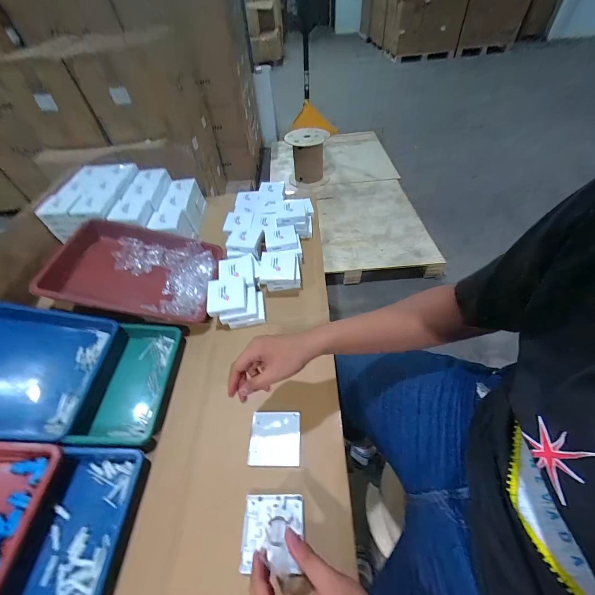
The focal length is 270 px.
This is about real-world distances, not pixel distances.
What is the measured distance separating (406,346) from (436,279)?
151.1cm

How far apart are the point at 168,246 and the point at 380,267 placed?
1.207m

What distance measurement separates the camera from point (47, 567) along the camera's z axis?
14.99 inches

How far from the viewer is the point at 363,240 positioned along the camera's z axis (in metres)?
1.795

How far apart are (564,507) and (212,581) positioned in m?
0.470

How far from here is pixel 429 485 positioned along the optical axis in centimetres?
38.7

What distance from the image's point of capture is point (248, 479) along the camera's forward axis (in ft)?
1.598

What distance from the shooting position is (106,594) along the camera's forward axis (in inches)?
14.88

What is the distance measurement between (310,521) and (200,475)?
0.688 ft

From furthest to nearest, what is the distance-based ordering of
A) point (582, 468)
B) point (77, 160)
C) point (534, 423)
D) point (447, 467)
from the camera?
1. point (77, 160)
2. point (447, 467)
3. point (534, 423)
4. point (582, 468)

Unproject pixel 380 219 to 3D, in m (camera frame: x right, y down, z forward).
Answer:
(0.586, -0.556, 1.923)

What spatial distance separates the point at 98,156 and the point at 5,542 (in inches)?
60.14

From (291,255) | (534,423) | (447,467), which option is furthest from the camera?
(291,255)

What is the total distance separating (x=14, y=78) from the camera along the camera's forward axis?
1072mm

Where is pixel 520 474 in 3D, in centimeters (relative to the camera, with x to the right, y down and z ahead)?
(22.9, 18.3, 27.9)

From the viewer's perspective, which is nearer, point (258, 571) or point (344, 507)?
point (258, 571)

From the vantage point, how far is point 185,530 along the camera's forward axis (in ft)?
1.451

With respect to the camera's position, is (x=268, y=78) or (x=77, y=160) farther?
(x=268, y=78)

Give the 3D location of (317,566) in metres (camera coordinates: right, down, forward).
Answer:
(0.022, 0.302, 0.304)

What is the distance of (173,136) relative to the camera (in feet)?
4.798

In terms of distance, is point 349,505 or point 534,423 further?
point 349,505

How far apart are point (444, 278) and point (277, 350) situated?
1.677 metres

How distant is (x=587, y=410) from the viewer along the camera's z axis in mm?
223
